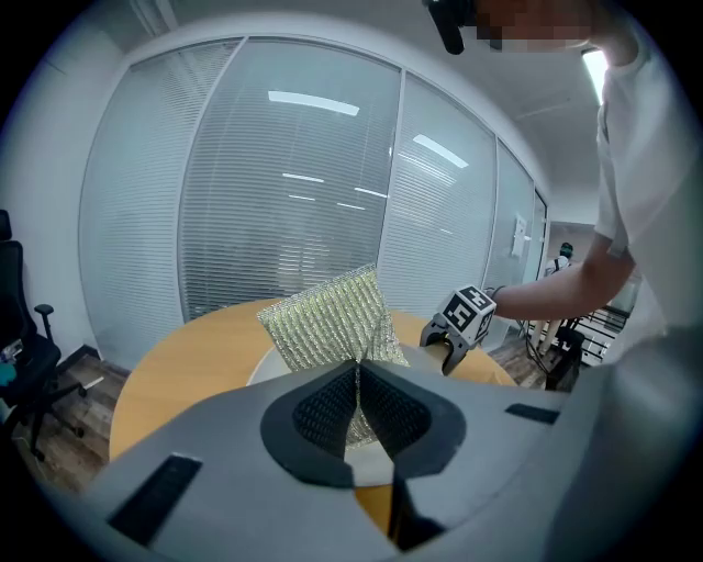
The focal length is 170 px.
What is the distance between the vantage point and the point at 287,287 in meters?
0.853

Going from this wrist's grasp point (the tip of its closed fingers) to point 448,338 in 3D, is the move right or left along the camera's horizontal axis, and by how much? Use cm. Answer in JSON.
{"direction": "right", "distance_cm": 18.2}

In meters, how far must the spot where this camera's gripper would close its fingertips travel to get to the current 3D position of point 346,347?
0.015

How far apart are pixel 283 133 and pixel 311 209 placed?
44.7cm

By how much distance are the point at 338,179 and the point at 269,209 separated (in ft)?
1.280

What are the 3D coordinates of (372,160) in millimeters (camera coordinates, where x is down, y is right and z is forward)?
(-677, 101, 826)

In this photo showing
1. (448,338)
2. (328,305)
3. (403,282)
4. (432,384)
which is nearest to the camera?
(432,384)

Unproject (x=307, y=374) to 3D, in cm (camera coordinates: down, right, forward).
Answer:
(5.3, -2.7, 8.2)

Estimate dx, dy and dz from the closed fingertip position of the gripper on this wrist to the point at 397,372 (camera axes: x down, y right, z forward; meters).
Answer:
(-0.003, 0.014, -0.030)

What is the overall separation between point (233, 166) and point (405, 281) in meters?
1.195

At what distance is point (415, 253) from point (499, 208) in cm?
114.3

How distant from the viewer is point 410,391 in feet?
0.203

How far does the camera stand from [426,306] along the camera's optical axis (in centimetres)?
117.6

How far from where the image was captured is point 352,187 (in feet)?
2.730

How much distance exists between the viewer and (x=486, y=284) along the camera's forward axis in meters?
1.382

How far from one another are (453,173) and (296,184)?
1.100 m

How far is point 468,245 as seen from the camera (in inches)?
46.76

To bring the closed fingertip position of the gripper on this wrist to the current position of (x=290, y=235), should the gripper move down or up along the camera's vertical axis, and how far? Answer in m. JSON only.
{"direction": "up", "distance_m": 0.277}

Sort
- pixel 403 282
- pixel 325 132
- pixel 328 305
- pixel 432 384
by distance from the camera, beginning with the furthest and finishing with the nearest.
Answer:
1. pixel 403 282
2. pixel 325 132
3. pixel 328 305
4. pixel 432 384

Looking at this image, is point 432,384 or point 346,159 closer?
point 432,384

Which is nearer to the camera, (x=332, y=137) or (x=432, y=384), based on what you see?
(x=432, y=384)

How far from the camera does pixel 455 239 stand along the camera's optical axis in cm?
112.9

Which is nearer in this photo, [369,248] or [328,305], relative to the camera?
[328,305]

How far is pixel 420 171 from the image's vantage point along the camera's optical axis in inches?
36.44

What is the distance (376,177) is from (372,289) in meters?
0.944

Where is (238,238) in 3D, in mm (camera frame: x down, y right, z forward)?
(-204, -585, 722)

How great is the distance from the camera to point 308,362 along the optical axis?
0.107 metres
